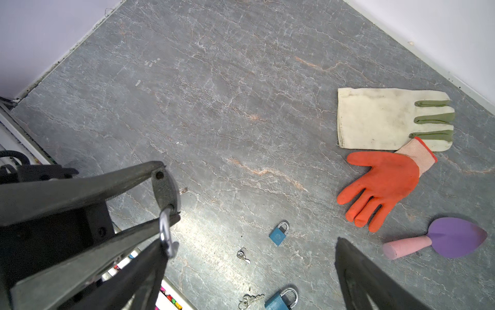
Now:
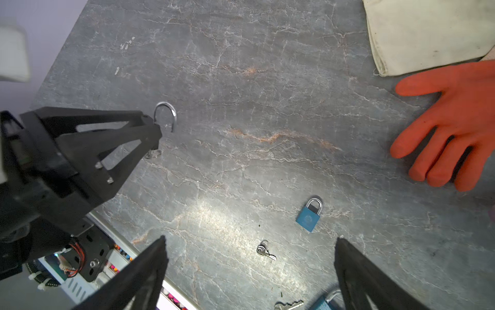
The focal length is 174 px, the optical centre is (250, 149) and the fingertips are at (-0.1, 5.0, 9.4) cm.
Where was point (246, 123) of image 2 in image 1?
[244, 157]
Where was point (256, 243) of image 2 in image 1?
[237, 249]
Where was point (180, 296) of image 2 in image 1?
[167, 285]
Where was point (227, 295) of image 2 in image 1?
[208, 287]
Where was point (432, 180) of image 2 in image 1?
[357, 222]
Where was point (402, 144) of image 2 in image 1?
[344, 195]
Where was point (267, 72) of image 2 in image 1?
[266, 122]
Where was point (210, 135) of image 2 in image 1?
[214, 159]
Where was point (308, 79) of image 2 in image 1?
[294, 135]
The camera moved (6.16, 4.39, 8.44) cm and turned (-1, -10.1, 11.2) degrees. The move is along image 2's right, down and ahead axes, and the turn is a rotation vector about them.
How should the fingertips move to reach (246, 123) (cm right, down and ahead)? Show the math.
Same point in image 1: (244, 157)
Lens distortion: small
Corrected for the turn = (244, 157) rotated by (1, 10.1, -11.2) degrees = (276, 152)
Disparity in x = 276 - 246 = 30 px
Pixels from centre = 276 - 250 = 26 px
Depth = (focal length × move right - pixels from centre × move ahead) / disparity = (174 × 6.16 - 26 × 8.44) / 30 = (1071.84 - 219.44) / 30 = 852.4 / 30 = 28.4 cm
Right of the camera ≈ -0.6 cm
Down from the camera ≈ -3.9 cm
Offset = (right, down, depth) - fingertips = (-0.6, -3.9, 28.4) - (-0.1, 5.0, 9.4) = (-0.5, -8.9, 19.0) cm
Is that point where the fingertips would close? no
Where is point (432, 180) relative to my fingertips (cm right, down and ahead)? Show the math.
Same point in image 1: (357, 222)
Lens distortion: small, but non-square pixels can throw off triangulation
Depth ≈ 21.3 cm
Right of the camera ≈ 22.4 cm
Down from the camera ≈ 3.6 cm
Offset = (right, down, depth) - fingertips = (22.4, 3.6, 21.3) - (-0.1, 5.0, 9.4) = (22.5, -1.4, 11.9) cm
Is that point where the fingertips would close? no
